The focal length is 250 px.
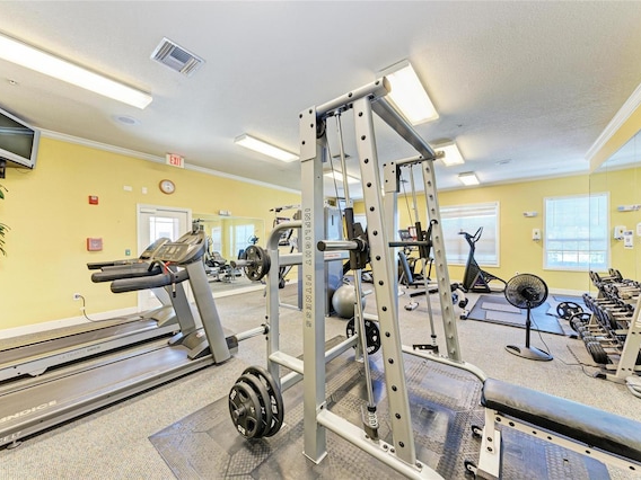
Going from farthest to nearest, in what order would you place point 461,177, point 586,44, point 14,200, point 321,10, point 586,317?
point 461,177
point 586,317
point 14,200
point 586,44
point 321,10

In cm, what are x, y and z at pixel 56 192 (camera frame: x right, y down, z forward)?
(-390, -71, 356)

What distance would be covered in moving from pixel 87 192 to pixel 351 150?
14.4 ft

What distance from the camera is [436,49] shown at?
2125 mm

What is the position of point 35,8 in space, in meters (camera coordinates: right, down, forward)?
(-2.00, -1.62, 1.69)

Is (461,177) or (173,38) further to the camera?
(461,177)

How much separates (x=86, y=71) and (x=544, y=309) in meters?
7.24

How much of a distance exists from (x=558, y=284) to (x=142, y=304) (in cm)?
897

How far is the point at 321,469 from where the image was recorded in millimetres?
1419

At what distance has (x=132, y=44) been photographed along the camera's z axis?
201 cm

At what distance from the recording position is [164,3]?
1.68m

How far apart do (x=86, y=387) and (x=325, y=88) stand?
3527mm

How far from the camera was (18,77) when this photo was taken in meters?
2.35

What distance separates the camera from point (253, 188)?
21.4 feet

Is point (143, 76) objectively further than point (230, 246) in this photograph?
No

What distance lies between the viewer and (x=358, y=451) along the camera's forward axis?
155 cm

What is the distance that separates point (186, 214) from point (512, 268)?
7.96m

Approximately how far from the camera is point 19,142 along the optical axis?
307 cm

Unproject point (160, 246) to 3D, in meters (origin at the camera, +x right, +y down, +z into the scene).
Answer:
(-1.75, 0.07, 2.67)

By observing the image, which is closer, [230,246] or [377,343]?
[377,343]

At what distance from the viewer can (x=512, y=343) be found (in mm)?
3180

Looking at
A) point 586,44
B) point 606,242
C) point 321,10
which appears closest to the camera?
point 321,10

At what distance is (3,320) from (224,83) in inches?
167
